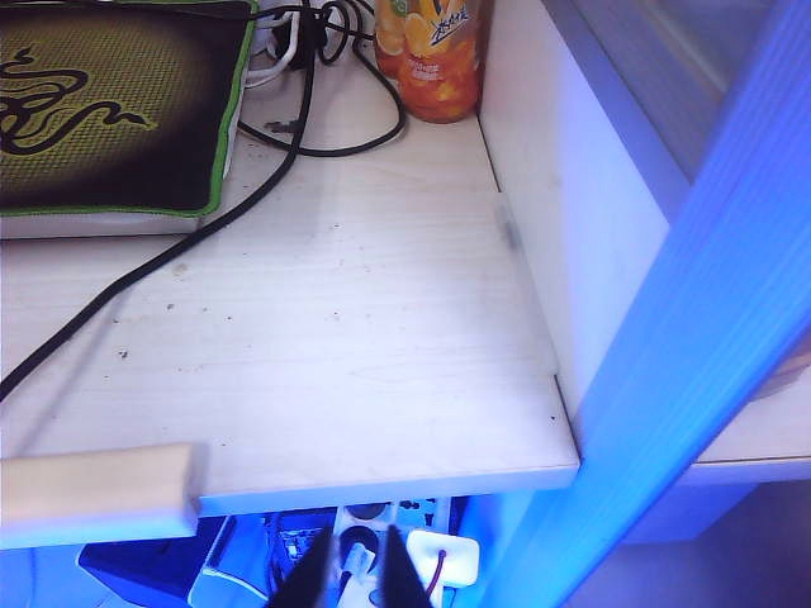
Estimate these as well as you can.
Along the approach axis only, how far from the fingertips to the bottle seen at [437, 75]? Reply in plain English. 0.410 metres from the fingertips.
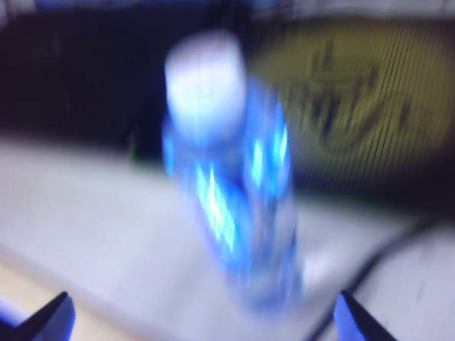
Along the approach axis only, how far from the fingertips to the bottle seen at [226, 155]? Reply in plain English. 0.076 metres from the fingertips.
